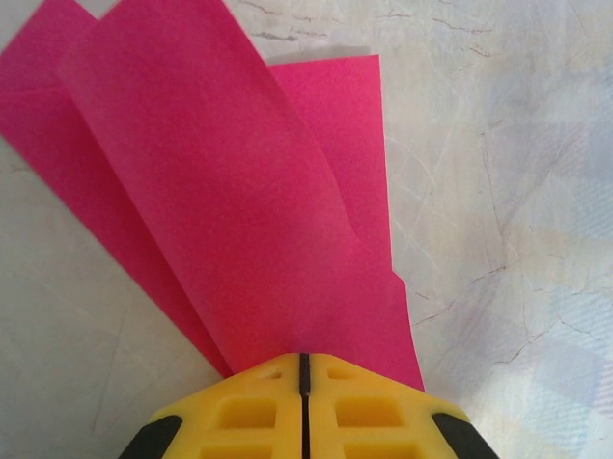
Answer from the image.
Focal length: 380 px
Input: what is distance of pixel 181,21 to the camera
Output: Roughly 6.0 centimetres from the viewpoint.
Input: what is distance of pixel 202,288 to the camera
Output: Roughly 7.3 centimetres from the viewpoint.
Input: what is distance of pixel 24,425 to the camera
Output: Roughly 6.0 centimetres from the viewpoint.
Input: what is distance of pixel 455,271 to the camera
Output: Roughly 13.0 centimetres from the viewpoint.
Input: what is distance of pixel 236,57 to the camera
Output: Roughly 6.7 centimetres from the viewpoint.
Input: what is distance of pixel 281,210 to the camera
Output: Roughly 7.8 centimetres from the viewpoint.
